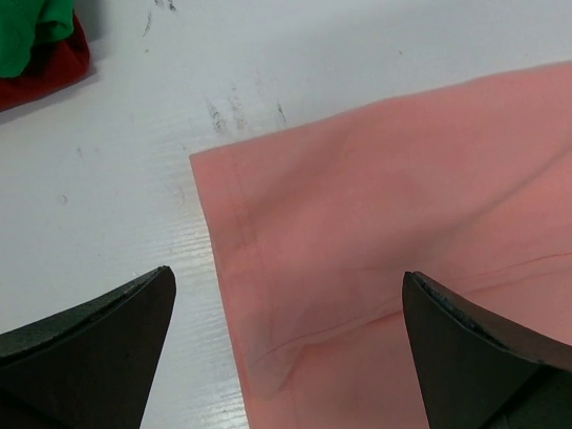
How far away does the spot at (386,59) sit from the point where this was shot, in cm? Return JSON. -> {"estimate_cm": 24.9}
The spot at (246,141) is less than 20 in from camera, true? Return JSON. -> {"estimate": true}
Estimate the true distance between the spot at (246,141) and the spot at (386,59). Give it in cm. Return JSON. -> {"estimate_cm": 9.8}
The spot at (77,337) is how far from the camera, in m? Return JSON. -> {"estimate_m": 0.088}
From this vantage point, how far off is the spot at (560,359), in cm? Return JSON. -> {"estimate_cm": 6.8}
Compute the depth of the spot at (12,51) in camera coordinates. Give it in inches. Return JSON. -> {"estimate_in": 8.5}
